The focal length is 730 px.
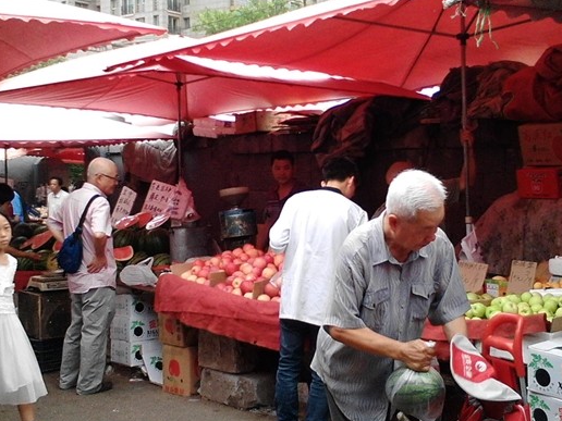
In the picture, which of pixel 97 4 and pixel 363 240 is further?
pixel 97 4

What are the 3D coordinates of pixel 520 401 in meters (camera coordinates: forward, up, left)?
(2.46, -0.63, -0.79)

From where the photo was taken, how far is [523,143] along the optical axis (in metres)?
5.38

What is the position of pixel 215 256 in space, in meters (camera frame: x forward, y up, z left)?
(6.85, -0.42, 0.61)

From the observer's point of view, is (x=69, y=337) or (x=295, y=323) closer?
(x=295, y=323)

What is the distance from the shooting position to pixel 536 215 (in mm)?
5278

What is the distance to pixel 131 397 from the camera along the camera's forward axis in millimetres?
6018

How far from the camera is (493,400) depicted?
7.85 ft

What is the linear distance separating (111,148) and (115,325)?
22.4 ft

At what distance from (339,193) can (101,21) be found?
75.8 inches

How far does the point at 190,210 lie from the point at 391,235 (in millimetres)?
4642

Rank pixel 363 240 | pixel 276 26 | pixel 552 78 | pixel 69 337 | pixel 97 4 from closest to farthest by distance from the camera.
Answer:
1. pixel 363 240
2. pixel 276 26
3. pixel 552 78
4. pixel 69 337
5. pixel 97 4

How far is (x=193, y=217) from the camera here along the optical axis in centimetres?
711

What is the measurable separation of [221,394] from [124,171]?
6.22 metres

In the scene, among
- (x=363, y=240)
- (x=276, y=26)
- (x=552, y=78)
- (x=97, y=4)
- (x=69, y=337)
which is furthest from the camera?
(x=97, y=4)

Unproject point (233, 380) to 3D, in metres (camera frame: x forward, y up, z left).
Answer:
(5.65, -1.29, 0.36)

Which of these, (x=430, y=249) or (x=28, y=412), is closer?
(x=430, y=249)

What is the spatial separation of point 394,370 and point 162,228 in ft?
17.2

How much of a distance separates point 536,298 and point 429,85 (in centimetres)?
380

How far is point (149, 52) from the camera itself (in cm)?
554

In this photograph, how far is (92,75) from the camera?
243 inches

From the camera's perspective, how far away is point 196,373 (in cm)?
606

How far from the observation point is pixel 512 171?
6028 mm
